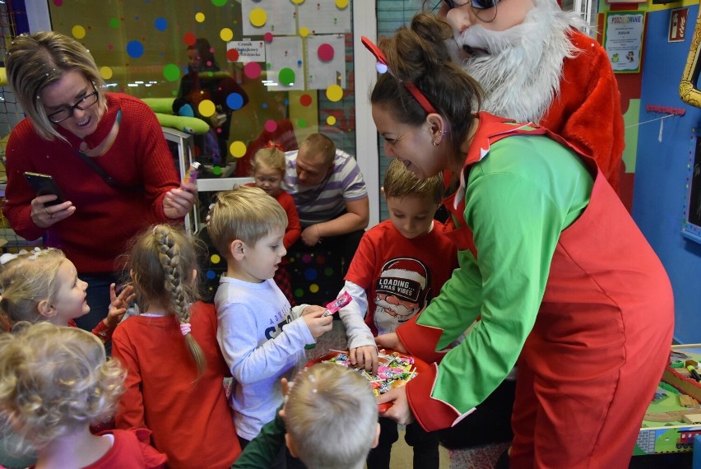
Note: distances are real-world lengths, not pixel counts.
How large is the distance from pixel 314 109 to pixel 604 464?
2574 millimetres

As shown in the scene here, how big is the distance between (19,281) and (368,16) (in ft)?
7.96

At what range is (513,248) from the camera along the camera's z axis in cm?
110

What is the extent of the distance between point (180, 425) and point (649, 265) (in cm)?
119

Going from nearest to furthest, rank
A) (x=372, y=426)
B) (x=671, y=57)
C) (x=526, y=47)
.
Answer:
(x=372, y=426) → (x=526, y=47) → (x=671, y=57)

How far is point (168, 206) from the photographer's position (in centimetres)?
183

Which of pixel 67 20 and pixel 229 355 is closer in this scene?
pixel 229 355

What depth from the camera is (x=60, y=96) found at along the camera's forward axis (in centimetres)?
168

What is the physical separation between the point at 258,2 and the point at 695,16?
2.21m

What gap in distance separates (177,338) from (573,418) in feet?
3.19

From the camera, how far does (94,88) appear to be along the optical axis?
5.82ft

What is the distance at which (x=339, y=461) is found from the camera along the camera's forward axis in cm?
101

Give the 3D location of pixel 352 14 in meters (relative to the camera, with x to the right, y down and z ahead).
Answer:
(0.01, -1.26, 3.30)

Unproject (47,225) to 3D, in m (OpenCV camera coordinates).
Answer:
(-0.98, -0.03, 1.86)

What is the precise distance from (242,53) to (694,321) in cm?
278

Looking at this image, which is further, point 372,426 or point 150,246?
point 150,246

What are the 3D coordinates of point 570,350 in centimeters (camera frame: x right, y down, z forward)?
(49, 26, 127)

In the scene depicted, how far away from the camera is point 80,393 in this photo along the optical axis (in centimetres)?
112

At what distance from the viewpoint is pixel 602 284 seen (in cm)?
122

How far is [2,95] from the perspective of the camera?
10.2 ft

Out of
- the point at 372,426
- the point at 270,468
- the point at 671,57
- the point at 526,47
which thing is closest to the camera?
the point at 372,426

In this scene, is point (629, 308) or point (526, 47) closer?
point (629, 308)

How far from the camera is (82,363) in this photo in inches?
44.9
